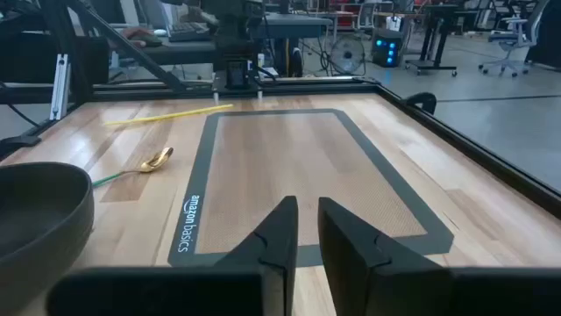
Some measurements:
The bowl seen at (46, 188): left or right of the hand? left
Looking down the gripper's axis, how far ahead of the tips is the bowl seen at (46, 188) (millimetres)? about 149 mm
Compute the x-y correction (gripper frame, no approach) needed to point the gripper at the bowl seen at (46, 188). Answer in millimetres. left: 238 mm, down: 65 mm
